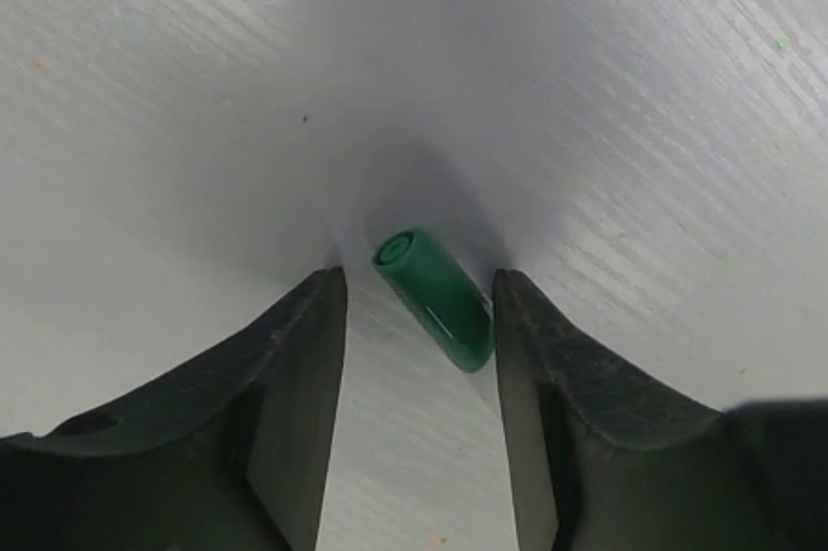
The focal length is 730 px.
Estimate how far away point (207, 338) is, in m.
0.16
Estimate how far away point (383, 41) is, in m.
0.12
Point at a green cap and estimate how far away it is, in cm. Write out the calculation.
Pixel: (418, 269)
Endpoints: (392, 238), (489, 353)
Apparent span = sqrt((489 - 392)**2 + (353 - 238)**2) = 150 px
Physical span ~ 3.0 cm
Depth = focal length * physical span / apparent span = 730 * 3.0 / 150 = 14.6 cm
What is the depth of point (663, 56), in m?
0.13
